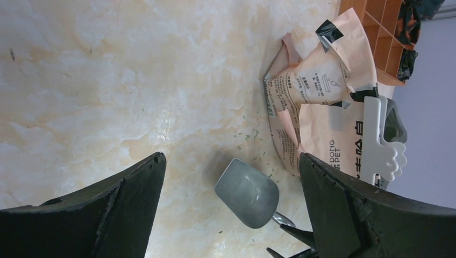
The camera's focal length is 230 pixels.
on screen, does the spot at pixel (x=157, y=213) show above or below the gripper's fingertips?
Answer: below
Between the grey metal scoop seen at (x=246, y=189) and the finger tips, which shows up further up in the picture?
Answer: the finger tips
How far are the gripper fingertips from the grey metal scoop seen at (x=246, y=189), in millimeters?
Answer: 255 millimeters
